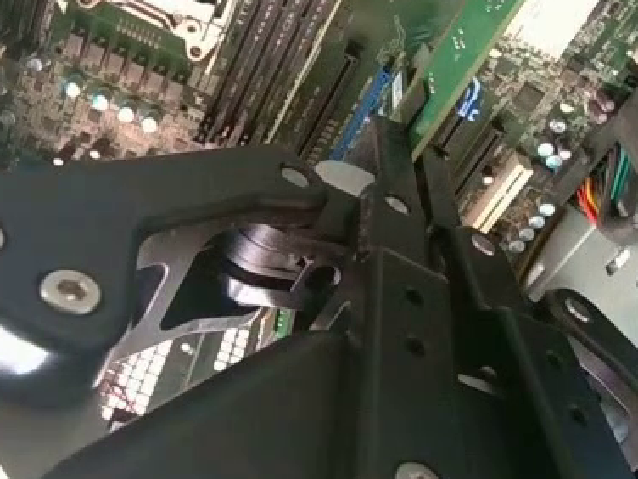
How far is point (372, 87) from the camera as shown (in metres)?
0.321

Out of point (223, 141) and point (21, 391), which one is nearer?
point (21, 391)

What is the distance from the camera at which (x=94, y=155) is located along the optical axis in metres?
0.354

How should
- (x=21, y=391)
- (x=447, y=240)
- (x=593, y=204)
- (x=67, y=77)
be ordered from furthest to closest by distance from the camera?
(x=67, y=77)
(x=593, y=204)
(x=447, y=240)
(x=21, y=391)

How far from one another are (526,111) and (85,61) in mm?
220

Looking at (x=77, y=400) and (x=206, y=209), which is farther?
(x=206, y=209)

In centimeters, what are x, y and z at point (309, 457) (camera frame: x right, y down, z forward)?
(-0.1, 2.3, 7.4)

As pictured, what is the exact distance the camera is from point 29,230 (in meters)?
0.081

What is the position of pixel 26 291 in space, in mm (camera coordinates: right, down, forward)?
(-31, 5, 73)

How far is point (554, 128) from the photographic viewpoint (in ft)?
1.072

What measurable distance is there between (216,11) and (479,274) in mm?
233

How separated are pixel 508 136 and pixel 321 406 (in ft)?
0.921

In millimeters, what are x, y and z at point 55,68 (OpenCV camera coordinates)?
(-132, -86, 339)

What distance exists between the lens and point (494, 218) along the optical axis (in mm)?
346

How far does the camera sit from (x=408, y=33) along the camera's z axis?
309 millimetres

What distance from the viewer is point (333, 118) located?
33.9 centimetres

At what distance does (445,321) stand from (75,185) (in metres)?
0.053

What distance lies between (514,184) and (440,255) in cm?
21.7

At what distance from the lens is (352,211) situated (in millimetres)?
132

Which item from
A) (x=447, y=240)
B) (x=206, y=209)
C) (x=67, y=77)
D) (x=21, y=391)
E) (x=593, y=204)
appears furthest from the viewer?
(x=67, y=77)

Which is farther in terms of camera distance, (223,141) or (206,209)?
(223,141)

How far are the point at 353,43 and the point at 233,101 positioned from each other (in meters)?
0.067

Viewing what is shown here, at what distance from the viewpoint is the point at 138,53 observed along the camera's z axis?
330mm
